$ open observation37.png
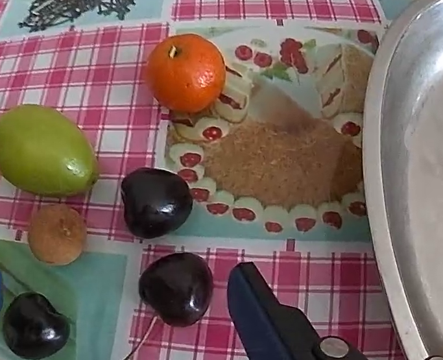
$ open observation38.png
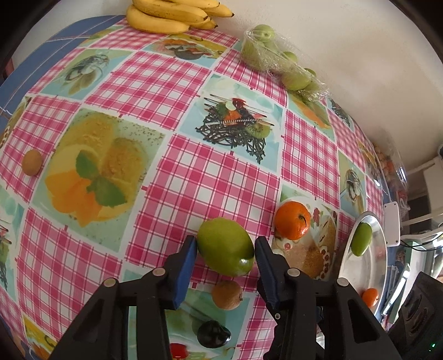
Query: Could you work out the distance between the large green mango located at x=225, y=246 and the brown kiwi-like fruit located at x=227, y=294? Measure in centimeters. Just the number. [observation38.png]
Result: 4.1
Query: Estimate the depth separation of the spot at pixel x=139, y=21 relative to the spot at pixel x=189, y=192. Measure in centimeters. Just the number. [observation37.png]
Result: 5.4
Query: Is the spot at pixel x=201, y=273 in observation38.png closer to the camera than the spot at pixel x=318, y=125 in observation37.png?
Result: yep
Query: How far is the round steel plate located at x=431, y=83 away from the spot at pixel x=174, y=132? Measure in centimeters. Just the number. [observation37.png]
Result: 13.4
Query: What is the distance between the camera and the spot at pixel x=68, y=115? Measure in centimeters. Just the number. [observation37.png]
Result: 19.0
